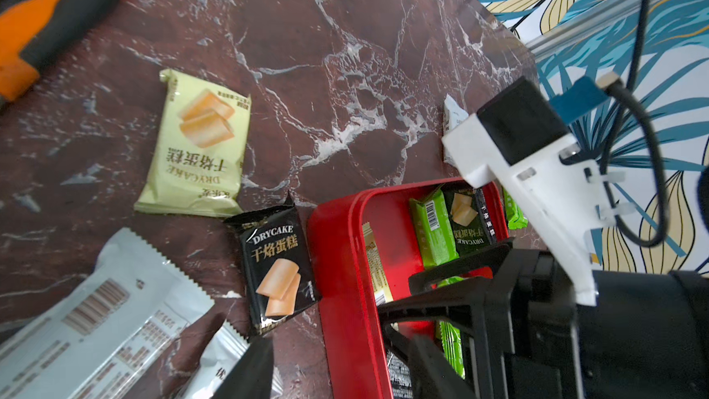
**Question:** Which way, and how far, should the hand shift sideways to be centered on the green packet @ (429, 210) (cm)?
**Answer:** right 8.6 cm

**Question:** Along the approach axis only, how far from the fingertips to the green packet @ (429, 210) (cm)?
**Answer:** about 16.6 cm

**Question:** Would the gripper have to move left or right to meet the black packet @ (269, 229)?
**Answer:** left

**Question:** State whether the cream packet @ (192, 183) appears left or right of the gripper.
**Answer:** left

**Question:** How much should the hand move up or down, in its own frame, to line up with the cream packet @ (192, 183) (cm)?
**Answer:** up 2.3 cm

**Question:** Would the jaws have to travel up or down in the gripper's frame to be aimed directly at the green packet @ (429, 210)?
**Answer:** down

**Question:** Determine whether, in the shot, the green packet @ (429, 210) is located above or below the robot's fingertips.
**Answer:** above

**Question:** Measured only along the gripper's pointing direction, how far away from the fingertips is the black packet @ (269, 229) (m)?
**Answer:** about 0.077 m

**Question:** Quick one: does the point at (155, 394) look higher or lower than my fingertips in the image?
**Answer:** lower

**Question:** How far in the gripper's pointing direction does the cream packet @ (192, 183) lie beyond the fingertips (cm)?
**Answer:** about 7.5 cm

